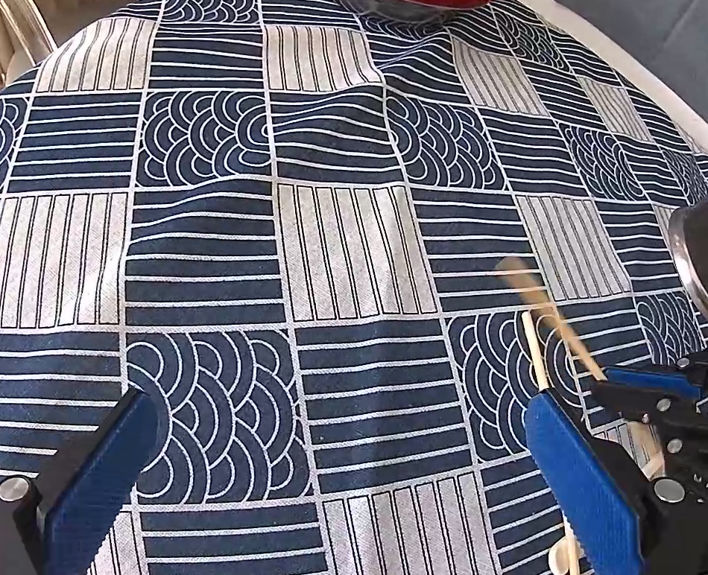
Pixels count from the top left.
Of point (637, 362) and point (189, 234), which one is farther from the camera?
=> My answer is point (637, 362).
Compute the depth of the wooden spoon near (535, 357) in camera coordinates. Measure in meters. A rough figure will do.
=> It's roughly 0.22 meters from the lens.
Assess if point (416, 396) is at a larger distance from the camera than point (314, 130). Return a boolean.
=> False
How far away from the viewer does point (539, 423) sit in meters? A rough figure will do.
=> Somewhere near 0.10 meters.
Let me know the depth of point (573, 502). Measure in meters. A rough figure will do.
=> Its depth is about 0.08 meters.
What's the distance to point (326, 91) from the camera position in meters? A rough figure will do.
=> Maybe 0.27 meters.
